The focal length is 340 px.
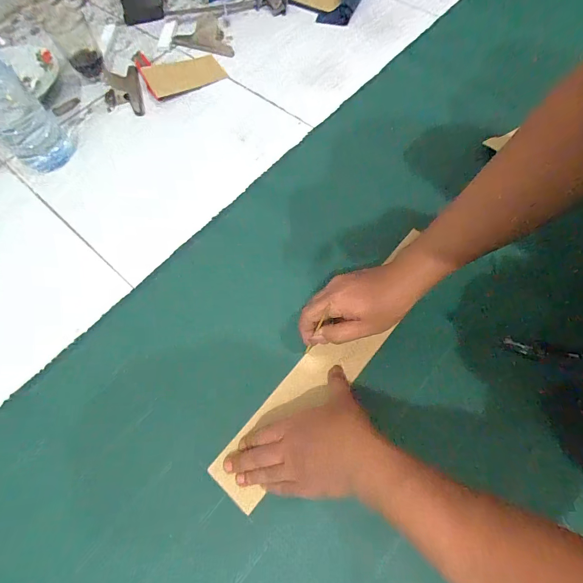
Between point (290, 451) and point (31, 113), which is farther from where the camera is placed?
point (31, 113)

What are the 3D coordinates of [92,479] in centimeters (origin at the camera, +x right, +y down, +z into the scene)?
(-21.9, 20.7, 37.1)

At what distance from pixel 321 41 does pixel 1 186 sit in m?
0.66

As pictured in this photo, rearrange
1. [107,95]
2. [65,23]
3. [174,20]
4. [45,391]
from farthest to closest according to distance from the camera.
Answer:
[65,23], [174,20], [107,95], [45,391]

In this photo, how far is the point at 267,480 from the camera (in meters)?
0.35

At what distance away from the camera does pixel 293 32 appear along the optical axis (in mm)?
697

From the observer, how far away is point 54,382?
0.42 metres

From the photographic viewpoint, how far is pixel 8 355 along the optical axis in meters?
0.55

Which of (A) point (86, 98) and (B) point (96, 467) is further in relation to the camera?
(A) point (86, 98)

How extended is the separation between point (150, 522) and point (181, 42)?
80.9 cm

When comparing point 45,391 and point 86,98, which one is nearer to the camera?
point 45,391

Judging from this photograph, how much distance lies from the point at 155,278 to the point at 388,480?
383 mm

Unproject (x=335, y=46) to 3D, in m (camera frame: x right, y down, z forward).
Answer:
(0.091, -0.506, 0.695)

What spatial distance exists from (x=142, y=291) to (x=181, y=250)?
8.1 centimetres

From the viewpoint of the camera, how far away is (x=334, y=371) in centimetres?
41.3

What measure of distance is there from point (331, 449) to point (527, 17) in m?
0.92

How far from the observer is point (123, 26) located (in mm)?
708

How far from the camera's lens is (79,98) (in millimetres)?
642

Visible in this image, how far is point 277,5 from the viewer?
70.9 cm

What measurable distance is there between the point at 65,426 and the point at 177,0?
90.6cm

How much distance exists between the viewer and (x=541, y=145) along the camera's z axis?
0.29 metres

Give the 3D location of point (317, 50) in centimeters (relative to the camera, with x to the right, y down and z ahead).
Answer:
(5.4, -49.6, 69.5)

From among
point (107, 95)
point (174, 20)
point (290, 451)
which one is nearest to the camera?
point (290, 451)
